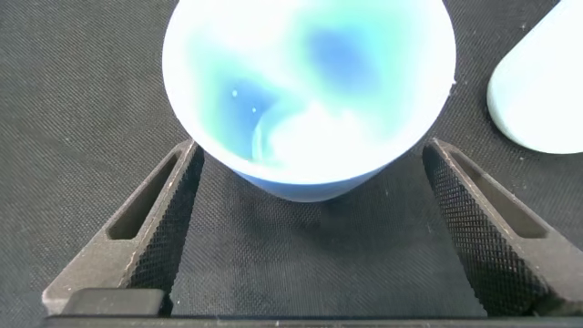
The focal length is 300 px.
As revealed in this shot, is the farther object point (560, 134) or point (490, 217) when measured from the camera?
point (560, 134)

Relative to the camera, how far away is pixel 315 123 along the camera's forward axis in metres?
0.14

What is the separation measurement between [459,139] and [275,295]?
13.8 cm

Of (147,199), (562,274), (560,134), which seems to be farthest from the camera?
(560,134)

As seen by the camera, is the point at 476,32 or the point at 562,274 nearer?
the point at 562,274

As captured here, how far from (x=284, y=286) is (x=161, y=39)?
190 millimetres

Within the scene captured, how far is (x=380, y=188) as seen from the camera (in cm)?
16.9

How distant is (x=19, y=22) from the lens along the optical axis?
0.23 metres

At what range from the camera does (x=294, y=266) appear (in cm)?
15.9

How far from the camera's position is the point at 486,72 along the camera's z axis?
0.18m

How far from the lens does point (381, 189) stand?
169 mm

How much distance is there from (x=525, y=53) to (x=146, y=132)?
214mm

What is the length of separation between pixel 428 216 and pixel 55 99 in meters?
0.26

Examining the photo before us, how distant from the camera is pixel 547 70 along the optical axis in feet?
0.41

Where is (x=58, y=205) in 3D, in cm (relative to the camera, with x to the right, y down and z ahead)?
(-14.1, 2.6, 18.1)

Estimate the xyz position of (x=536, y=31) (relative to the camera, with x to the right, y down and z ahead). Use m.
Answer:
(0.115, -0.060, 0.133)

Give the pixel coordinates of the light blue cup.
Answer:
[310,91]

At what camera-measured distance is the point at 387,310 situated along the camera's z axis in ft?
0.49
